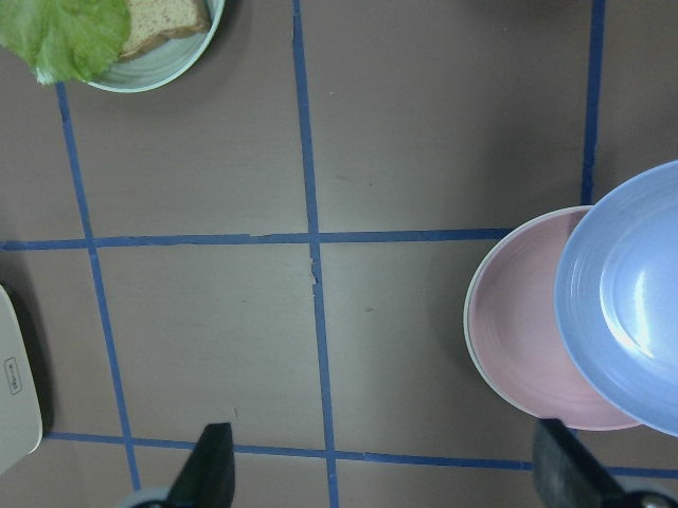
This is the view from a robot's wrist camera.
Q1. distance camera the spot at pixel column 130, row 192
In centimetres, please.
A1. 49.6 centimetres.

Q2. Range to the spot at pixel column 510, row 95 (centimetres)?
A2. 41.1 centimetres.

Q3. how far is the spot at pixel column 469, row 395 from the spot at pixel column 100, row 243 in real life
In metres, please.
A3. 0.412 metres.

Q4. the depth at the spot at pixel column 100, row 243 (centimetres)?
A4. 51.8 centimetres.

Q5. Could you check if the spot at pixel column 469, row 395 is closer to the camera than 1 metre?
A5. Yep.

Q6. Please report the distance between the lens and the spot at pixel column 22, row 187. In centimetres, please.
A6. 51.8 centimetres.

